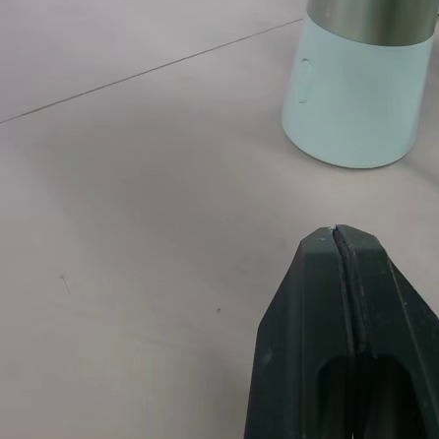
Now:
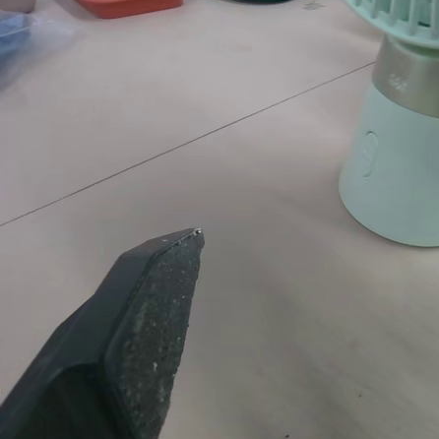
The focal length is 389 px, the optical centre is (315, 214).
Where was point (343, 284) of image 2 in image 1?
[280, 197]
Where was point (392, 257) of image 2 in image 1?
[326, 176]
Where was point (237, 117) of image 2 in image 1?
[189, 54]
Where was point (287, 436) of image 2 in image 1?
[223, 309]
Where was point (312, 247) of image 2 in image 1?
[254, 167]
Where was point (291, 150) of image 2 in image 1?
[241, 85]
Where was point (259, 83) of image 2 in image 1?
[212, 24]
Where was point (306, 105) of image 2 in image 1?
[258, 47]
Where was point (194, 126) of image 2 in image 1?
[145, 61]
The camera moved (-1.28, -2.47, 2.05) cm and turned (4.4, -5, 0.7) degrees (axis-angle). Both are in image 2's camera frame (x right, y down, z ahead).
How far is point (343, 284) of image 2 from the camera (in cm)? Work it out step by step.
Match in image 1: (280, 197)
Lens distortion: small
Without the rotation = (280, 197) rotated by (-4.4, 5, -0.7) degrees = (314, 227)
Disparity in y = 227 − 284 = -57 px
Pixels from centre = 227 − 214 = 13 px
Depth = (focal length × move down − pixels from centre × move ahead) ÷ disparity = (389 × (-2.47) − 13 × 2.05) ÷ (-57) = (-960.83 − 26.65) ÷ (-57) = -987.48 ÷ (-57) = 17.3 cm
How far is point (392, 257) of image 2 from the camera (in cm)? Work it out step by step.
Match in image 1: (326, 176)
Lens distortion: small
Without the rotation = (326, 176) rotated by (-4.4, 5, -0.7) degrees = (360, 206)
Disparity in y = 206 − 257 = -51 px
Pixels from centre = 206 − 214 = -8 px
Depth = (focal length × move down − pixels from centre × move ahead) ÷ disparity = (389 × (-2.47) − (-8) × 2.05) ÷ (-51) = (-960.83 − (-16.4)) ÷ (-51) = -944.43 ÷ (-51) = 18.5 cm
